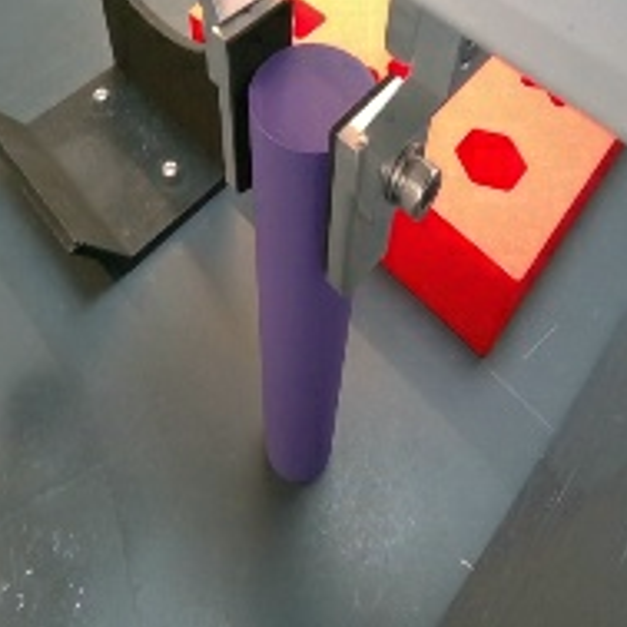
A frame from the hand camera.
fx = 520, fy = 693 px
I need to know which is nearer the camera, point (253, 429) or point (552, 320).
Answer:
Point (253, 429)
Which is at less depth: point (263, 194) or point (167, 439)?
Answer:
Point (263, 194)
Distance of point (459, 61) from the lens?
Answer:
Around 100 millimeters
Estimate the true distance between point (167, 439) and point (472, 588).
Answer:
Around 142 millimeters
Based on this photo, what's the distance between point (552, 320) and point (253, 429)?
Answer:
Around 167 millimeters
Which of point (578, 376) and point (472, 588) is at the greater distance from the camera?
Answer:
Point (578, 376)
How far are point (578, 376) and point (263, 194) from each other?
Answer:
Around 203 millimeters
